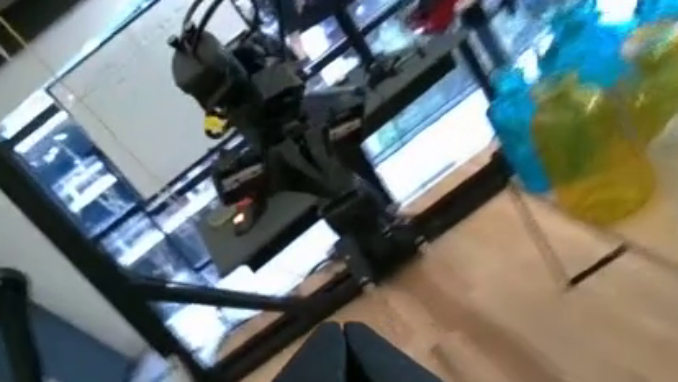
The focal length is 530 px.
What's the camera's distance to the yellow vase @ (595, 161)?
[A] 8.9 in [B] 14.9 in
B
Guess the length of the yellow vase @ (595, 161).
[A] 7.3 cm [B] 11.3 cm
B
